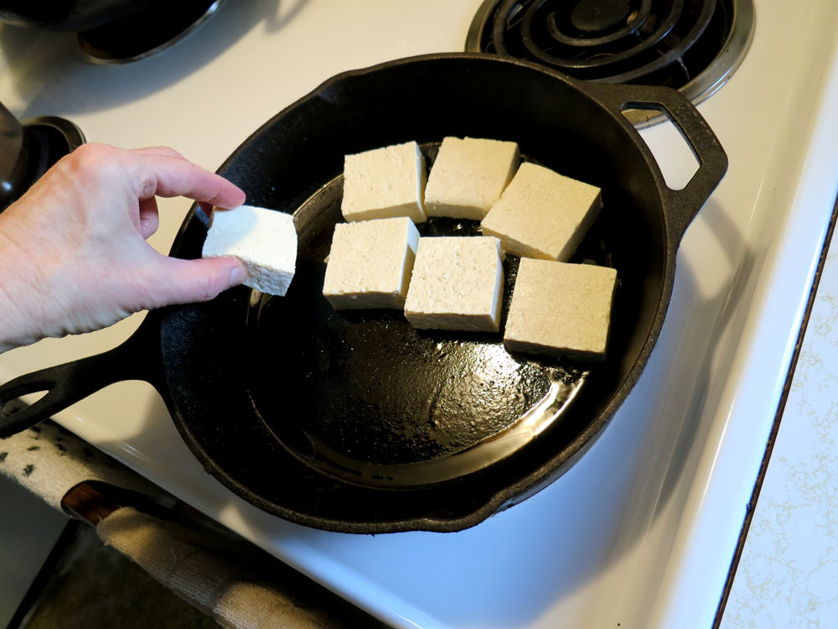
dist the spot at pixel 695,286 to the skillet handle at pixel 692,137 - 4 inches
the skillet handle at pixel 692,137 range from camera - 18 inches
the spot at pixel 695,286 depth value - 19 inches
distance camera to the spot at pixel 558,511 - 18 inches
